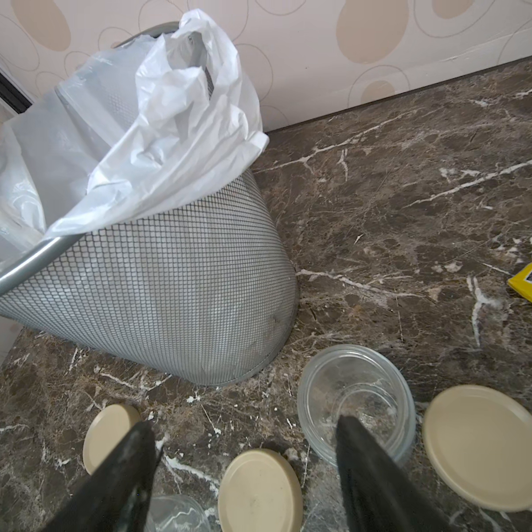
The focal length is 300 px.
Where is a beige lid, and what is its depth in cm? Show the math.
Pixel: (487, 447)
Opposite edges: (450, 487), (526, 410)
Size in pixels = sqrt((526 - 450)**2 + (487 - 410)**2) = 108 px
Real size ~ 8.2 cm
Distance = focal length * real size / size in pixels = 300 * 8.2 / 108 = 22.8 cm
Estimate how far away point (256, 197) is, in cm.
27.6
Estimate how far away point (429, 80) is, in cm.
50.5
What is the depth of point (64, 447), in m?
0.44
